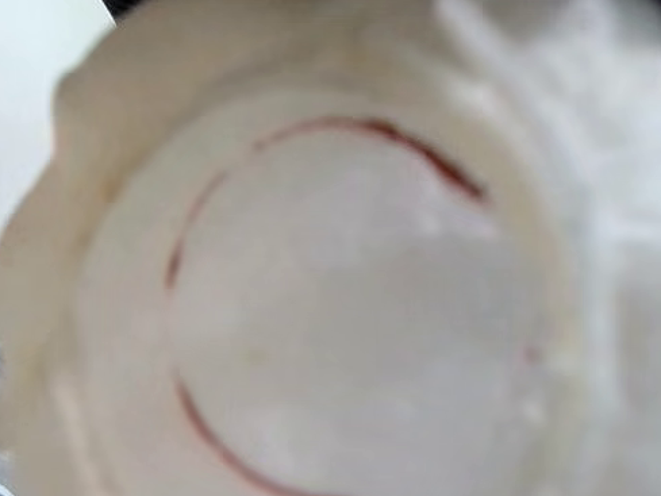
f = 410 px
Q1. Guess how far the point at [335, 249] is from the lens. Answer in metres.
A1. Roughly 0.09 metres

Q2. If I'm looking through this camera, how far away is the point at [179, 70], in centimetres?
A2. Roughly 9 centimetres

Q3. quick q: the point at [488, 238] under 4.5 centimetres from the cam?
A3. No

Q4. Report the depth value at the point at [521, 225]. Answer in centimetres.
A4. Roughly 10 centimetres

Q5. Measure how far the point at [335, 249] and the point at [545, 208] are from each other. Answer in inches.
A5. Roughly 2 inches

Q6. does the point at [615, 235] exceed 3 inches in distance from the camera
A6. Yes

